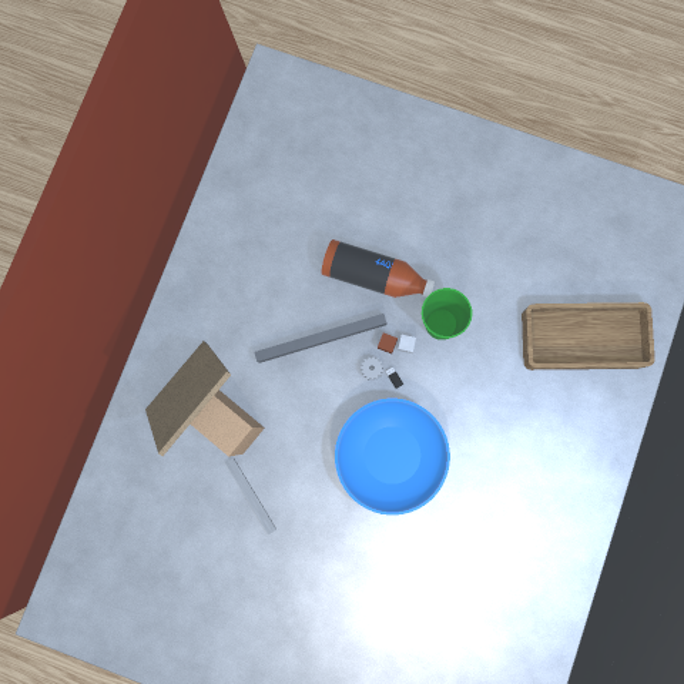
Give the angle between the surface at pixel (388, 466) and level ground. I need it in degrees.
0 deg.
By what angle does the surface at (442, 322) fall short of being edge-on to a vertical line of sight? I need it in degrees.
90 deg.
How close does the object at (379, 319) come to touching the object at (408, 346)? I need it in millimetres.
32 mm.
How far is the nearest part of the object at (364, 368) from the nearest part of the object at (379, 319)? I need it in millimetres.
47 mm.
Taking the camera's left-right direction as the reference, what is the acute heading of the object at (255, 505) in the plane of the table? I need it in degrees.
58 deg.
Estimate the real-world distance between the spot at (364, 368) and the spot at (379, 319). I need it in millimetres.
88 mm.
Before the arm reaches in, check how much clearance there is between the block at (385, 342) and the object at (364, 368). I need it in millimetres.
17 mm.
